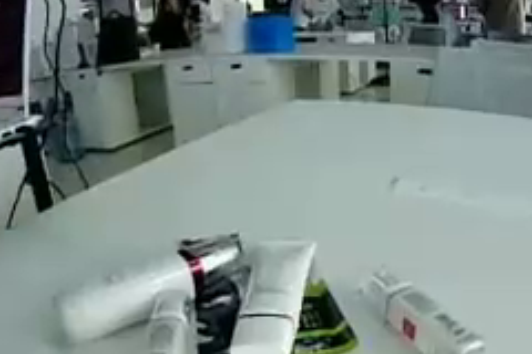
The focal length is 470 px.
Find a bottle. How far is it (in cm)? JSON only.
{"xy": [453, 348], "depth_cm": 28.4}
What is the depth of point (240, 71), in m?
2.754
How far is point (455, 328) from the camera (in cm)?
29.5
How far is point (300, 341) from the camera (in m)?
0.341
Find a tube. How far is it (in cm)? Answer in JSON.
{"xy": [262, 348], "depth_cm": 29.6}
